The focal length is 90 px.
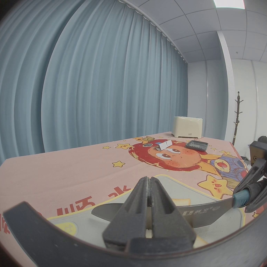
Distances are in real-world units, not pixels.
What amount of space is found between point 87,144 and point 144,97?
100.0 centimetres

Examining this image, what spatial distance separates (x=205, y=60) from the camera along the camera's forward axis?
1.748 m

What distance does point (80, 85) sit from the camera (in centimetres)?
76.2

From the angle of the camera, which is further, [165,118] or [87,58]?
[165,118]

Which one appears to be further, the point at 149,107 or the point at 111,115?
the point at 149,107

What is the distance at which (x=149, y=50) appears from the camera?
1.158 m

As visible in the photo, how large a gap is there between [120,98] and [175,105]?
4.786 feet

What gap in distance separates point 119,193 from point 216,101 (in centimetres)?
301.2

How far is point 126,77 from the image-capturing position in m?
1.026

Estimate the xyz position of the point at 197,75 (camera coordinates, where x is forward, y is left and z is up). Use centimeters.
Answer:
(206.8, -193.5, 183.6)

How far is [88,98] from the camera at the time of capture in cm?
80.1

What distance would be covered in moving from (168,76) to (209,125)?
5.989 feet

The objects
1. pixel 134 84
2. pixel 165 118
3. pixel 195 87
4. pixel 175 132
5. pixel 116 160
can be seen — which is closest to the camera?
pixel 116 160

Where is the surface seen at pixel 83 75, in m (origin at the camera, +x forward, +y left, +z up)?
(0.747, 0.505, 0.561)

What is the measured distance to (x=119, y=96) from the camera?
1023 mm

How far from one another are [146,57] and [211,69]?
224.8cm

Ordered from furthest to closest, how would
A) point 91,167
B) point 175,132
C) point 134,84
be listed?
point 134,84, point 175,132, point 91,167

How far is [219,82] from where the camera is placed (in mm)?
1627

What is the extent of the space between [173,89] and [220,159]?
197.6 cm

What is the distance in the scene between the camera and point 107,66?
851 mm

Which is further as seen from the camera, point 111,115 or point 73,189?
point 111,115

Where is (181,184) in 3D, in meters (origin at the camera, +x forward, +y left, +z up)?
(0.160, -0.099, -0.110)

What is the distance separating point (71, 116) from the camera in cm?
75.3
